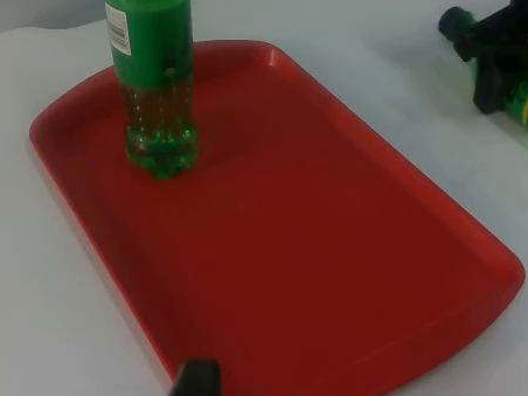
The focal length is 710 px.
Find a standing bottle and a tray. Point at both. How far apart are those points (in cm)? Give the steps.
Standing bottle: at (153, 57), depth ≈ 49.7 cm
Tray: at (314, 269), depth ≈ 52.2 cm
Difference across the image ≈ 18.9 cm
Depth difference = 52.2 − 49.7 = 2.5 cm
Distance = √(difference across the image² + depth difference²) = √(18.9² + 2.5²) = 19.1 cm
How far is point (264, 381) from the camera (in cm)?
45.9
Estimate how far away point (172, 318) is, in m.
0.49
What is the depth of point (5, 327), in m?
0.49
